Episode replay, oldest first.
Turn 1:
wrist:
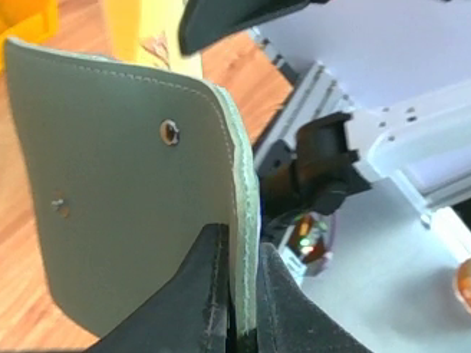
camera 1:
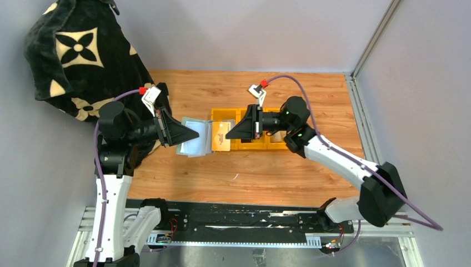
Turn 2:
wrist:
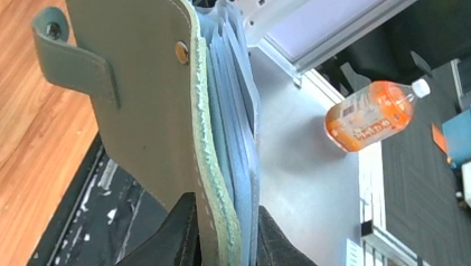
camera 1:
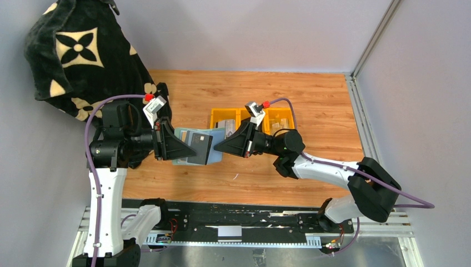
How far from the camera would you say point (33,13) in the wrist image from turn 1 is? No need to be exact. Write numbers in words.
fifty-seven centimetres

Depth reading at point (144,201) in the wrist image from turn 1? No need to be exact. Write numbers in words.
seventeen centimetres

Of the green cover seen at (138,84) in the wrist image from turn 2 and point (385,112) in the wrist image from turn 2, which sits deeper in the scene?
point (385,112) in the wrist image from turn 2

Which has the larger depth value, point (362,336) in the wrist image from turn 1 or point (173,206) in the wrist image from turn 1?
point (362,336) in the wrist image from turn 1

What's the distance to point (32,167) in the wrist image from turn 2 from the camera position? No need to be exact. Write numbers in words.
fifty-one centimetres

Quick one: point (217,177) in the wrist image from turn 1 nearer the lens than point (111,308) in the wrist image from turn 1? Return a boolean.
true

